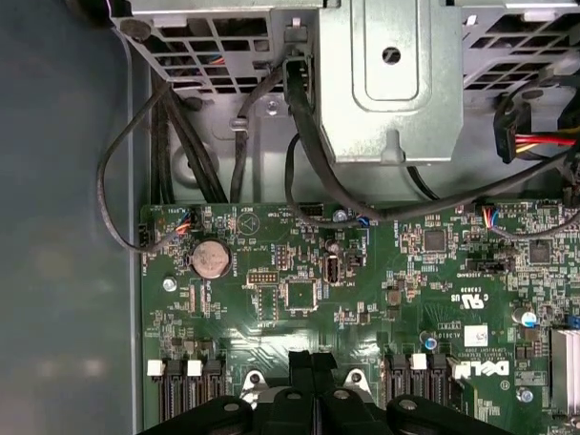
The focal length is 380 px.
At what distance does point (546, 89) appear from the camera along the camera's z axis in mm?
212

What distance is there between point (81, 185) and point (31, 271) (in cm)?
4.4

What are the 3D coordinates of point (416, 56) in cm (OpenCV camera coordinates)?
(4.2, -5.4, 12.6)

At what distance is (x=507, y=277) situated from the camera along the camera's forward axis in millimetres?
207

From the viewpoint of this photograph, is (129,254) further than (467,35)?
Yes

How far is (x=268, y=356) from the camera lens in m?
0.207

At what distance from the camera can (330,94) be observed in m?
0.126

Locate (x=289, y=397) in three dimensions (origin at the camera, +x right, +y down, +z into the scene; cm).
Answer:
(0.0, 5.4, 11.3)

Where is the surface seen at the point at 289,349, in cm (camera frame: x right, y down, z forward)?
(0.0, 7.3, 20.7)

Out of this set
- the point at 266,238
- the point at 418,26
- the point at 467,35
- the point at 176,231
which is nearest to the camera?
the point at 418,26

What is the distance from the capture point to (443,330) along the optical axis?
0.677ft

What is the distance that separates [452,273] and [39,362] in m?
0.194

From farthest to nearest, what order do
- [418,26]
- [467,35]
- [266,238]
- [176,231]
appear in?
[266,238] > [176,231] > [467,35] > [418,26]

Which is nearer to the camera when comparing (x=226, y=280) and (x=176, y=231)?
(x=176, y=231)

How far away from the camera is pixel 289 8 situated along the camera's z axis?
0.129 meters

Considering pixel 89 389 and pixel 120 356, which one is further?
pixel 120 356

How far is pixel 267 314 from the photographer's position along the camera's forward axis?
20.7 centimetres

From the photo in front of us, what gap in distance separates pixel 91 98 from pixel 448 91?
14.6 centimetres

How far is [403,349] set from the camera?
20.6cm

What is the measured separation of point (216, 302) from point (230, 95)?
0.383ft

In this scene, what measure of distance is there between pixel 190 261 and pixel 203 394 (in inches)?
2.81

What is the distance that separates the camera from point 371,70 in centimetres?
12.6

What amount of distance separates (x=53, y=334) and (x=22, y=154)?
0.214ft
